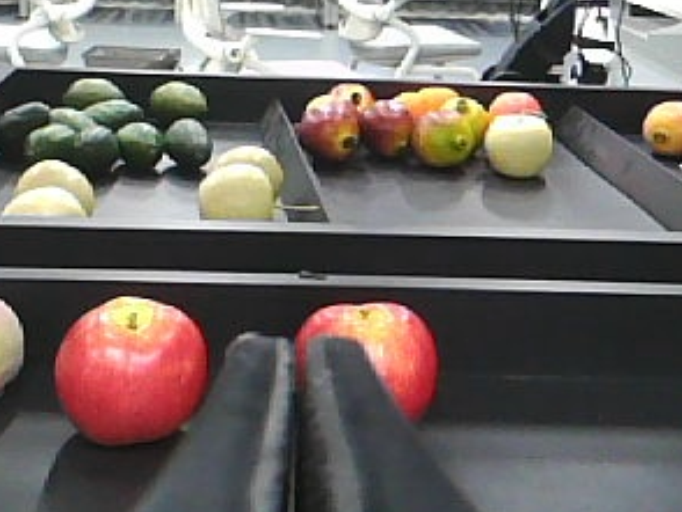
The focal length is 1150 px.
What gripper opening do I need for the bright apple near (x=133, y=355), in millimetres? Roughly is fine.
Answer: approx. 97 millimetres
